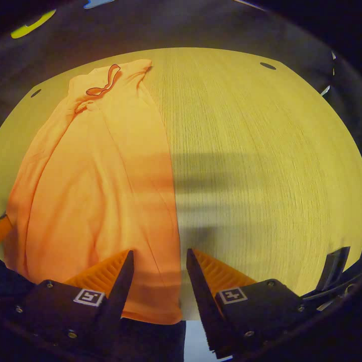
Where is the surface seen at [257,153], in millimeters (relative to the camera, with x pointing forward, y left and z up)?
(183, -96, 38)

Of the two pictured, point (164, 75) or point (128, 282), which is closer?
point (128, 282)

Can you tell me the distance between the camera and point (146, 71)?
284mm

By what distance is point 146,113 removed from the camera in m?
0.213

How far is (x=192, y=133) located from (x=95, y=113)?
0.540ft

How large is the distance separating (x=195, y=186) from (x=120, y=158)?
97 millimetres

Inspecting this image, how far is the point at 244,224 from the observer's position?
0.501ft

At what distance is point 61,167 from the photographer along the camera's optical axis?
17.9cm

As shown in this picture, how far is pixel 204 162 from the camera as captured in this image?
0.181 metres

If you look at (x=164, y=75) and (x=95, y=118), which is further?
(x=164, y=75)

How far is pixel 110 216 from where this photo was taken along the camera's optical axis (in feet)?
0.507

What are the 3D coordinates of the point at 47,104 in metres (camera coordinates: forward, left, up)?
(0.277, 0.353, 0.248)

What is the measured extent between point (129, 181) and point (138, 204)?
0.106 feet

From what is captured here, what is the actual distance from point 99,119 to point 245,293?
0.937 feet

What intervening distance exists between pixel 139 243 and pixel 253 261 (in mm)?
122

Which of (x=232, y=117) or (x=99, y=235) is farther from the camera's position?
(x=232, y=117)

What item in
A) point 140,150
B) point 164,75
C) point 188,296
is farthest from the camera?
point 164,75

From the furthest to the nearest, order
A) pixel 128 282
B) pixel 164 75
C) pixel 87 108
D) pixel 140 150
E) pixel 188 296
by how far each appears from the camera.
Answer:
1. pixel 164 75
2. pixel 87 108
3. pixel 140 150
4. pixel 188 296
5. pixel 128 282

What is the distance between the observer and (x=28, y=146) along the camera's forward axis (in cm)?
20.3

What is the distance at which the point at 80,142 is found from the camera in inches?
7.69

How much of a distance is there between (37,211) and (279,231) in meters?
0.303

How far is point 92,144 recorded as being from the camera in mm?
192

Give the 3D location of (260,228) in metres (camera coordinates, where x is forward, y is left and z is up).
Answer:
(0.150, -0.085, -0.055)
